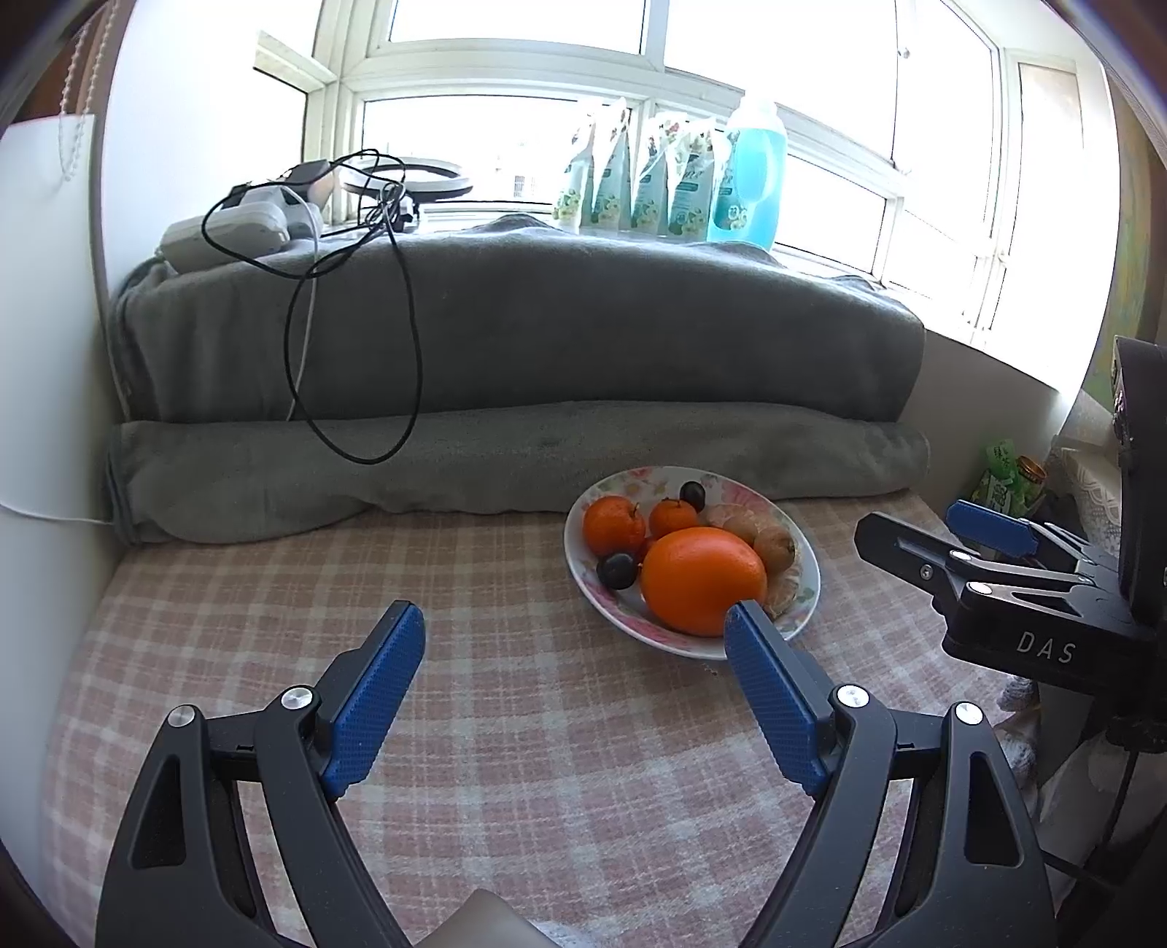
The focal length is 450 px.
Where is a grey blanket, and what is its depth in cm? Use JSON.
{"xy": [237, 482], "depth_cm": 27.8}
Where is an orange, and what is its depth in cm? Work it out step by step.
Pixel: (699, 571)
Edge pixels: (656, 614), (744, 542)
Apparent span = sqrt((744 - 656)**2 + (614 - 542)**2) = 114 px
Real span ~ 6.5 cm
Depth = focal length * real span / apparent span = 450 * 6.5 / 114 = 25.7 cm
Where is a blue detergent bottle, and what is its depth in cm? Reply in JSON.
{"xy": [747, 199], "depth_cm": 55.8}
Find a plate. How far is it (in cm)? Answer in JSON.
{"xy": [646, 485], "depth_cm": 35.1}
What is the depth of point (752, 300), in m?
0.330
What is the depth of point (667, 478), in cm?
35.7
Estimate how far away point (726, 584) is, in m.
0.229
